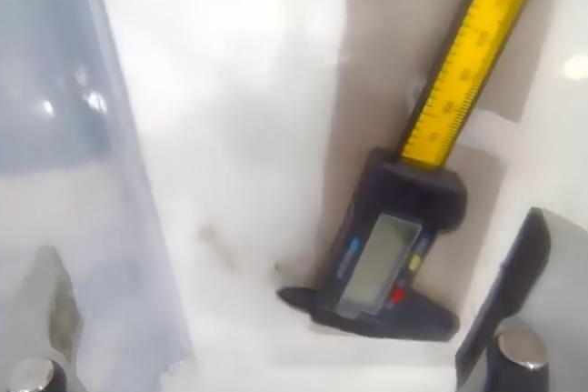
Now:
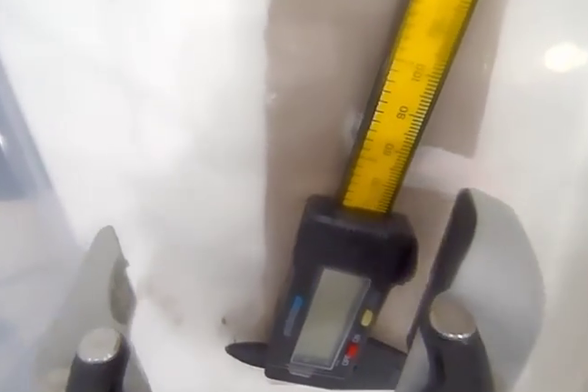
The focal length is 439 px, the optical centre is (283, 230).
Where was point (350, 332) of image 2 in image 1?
[396, 278]
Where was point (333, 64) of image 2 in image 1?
[404, 30]
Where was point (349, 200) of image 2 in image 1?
[408, 152]
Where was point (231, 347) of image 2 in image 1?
[282, 291]
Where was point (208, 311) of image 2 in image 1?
[263, 255]
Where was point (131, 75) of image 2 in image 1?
[222, 31]
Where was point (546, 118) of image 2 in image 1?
out of view
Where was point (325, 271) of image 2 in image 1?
[381, 216]
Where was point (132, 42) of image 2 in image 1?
[227, 1]
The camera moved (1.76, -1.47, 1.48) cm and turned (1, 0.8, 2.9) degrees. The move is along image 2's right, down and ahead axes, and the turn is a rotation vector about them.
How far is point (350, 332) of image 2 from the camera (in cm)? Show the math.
Match in image 1: (396, 278)
Lens distortion: small
With the camera's turn undone = (396, 278) rotated by (-1, -0.8, -2.9) degrees = (392, 280)
Disparity in y = 280 - 332 = -52 px
Pixels from centre = 280 - 230 = 50 px
Depth = (focal length × move down - pixels from centre × move ahead) / disparity = (439 × (-1.47) - 50 × 1.48) / (-52) = (-645.33 - 74) / (-52) = -719.33 / (-52) = 13.8 cm
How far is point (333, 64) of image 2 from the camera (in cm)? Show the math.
Match in image 1: (404, 30)
Lens distortion: small
With the camera's turn undone = (404, 30) rotated by (-1, -0.8, -2.9) degrees = (387, 34)
Disparity in x = 387 - 333 = 54 px
Pixels from centre = 387 - 283 = 104 px
Depth = (focal length × move right - pixels from centre × move ahead) / disparity = (439 × 1.76 - 104 × 1.48) / 54 = (772.64 - 153.92) / 54 = 618.72 / 54 = 11.5 cm
